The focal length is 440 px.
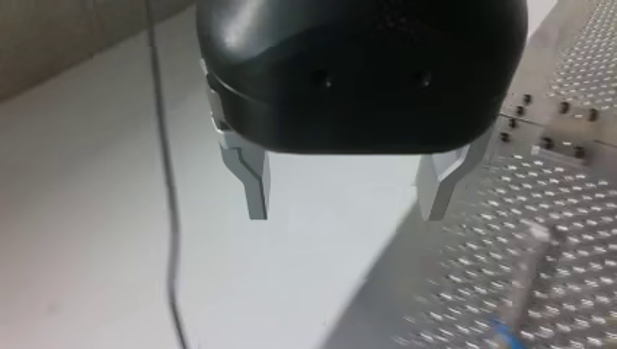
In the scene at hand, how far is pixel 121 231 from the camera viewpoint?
4.378 ft

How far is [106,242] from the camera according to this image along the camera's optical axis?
1309mm

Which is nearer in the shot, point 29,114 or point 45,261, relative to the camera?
point 45,261

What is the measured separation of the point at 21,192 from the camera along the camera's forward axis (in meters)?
1.521

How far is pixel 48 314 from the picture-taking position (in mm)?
1142

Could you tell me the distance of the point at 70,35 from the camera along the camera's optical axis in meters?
2.151

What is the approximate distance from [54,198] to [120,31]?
1247mm

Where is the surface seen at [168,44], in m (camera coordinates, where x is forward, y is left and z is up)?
(2.131, 0.699, 0.692)

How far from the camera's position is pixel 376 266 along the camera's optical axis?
0.376m

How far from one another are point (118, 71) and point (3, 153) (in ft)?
2.090

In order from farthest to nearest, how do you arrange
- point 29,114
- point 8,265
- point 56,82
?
point 56,82, point 29,114, point 8,265

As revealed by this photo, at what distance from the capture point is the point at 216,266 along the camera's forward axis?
1090mm

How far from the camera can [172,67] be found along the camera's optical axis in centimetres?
195.2

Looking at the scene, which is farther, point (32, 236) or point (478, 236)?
point (32, 236)

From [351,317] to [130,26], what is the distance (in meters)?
2.494

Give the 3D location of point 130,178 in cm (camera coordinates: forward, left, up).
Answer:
(152.3, 63.0, 3.5)

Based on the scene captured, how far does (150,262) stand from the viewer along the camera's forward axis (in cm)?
122.8

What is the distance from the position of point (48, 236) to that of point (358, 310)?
4.332ft

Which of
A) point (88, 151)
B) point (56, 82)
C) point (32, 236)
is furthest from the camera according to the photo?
point (56, 82)

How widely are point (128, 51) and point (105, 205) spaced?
45.33 inches

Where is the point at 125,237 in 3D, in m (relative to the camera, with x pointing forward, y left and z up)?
(1.310, 0.554, -0.146)

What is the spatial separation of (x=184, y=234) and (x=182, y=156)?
1.216ft

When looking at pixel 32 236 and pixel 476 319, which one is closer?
pixel 476 319
